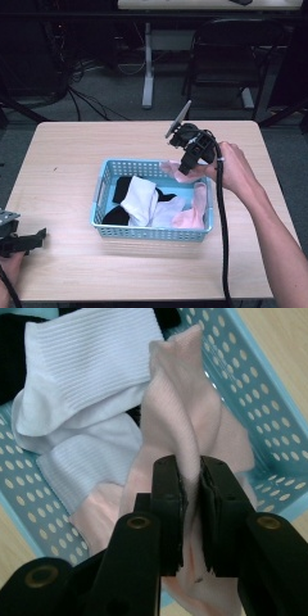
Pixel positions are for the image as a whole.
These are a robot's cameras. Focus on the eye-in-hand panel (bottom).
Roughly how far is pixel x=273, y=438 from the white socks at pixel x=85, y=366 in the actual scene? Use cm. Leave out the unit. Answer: 17.1
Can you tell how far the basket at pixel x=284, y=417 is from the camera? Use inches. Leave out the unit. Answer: 8.1
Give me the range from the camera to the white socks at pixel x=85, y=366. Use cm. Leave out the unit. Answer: 23.3
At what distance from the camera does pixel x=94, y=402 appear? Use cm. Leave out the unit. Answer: 24.1
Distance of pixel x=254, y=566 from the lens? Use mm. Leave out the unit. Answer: 65
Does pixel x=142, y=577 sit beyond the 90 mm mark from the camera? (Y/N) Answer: N
